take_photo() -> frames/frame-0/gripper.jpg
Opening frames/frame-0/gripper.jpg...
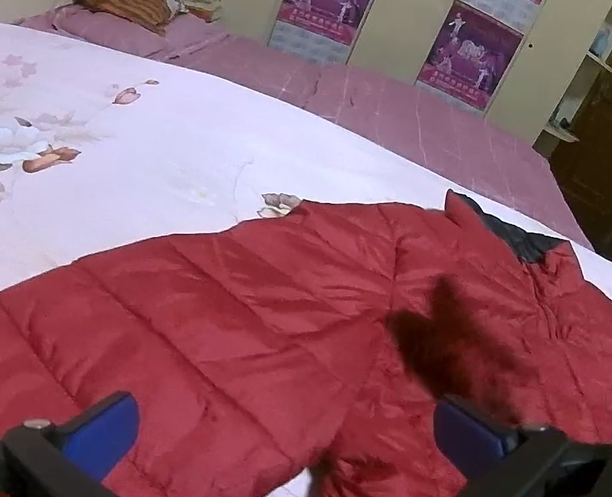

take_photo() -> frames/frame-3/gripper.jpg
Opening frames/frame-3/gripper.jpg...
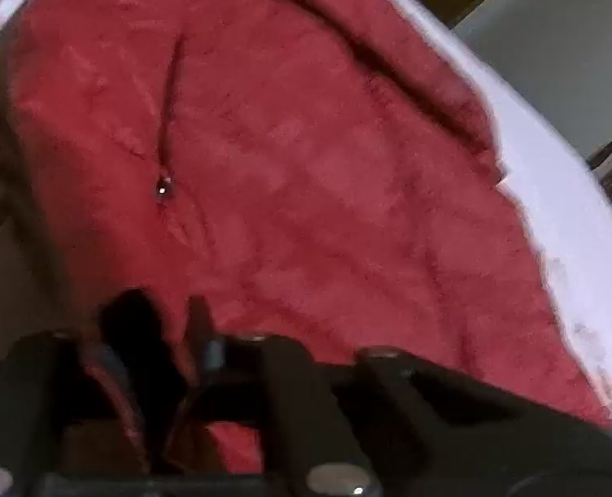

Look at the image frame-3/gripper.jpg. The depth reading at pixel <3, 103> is 16.0 centimeters.
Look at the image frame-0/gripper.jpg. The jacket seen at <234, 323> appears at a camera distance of 23.1 centimeters.
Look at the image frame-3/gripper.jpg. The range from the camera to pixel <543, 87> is 278.5 centimeters.
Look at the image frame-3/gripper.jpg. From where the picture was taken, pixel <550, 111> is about 271.9 centimeters away.
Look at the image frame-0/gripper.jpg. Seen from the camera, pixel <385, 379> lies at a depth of 24.4 centimeters.
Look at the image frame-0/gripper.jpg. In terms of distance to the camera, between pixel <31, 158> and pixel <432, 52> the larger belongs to pixel <432, 52>.
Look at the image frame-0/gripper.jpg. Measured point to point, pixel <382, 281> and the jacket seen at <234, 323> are 11.3 centimeters apart.
